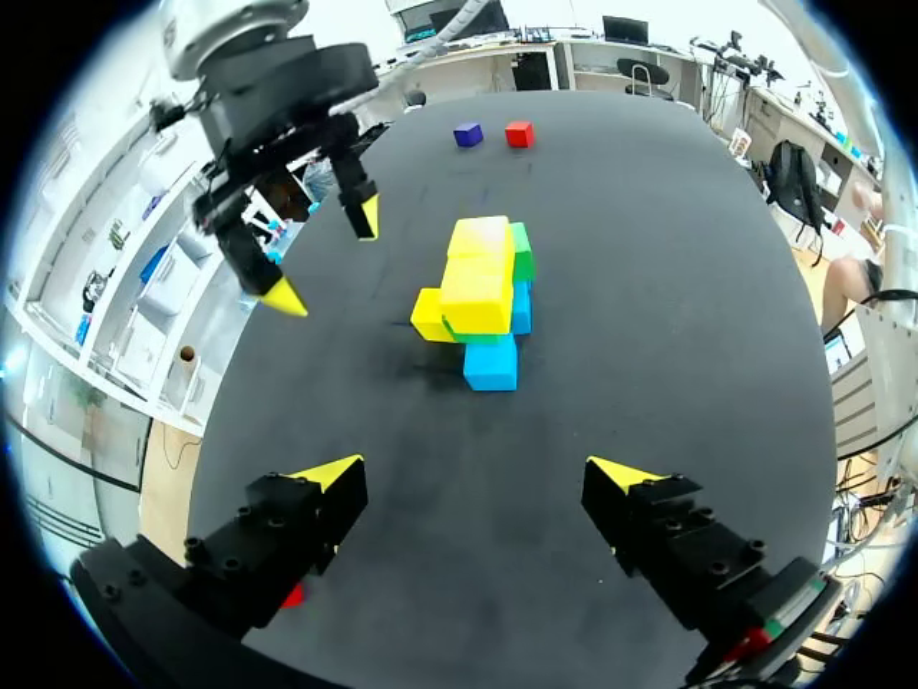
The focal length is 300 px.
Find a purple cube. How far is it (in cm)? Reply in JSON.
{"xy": [466, 135], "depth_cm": 36.6}
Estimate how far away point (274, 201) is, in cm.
134.8
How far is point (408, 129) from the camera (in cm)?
49.4
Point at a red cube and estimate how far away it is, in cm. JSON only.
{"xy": [521, 135], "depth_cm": 33.4}
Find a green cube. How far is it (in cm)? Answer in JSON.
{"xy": [524, 261], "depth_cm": 19.2}
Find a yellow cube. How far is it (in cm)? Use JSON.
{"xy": [425, 316], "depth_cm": 21.8}
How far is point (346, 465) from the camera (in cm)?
9.4
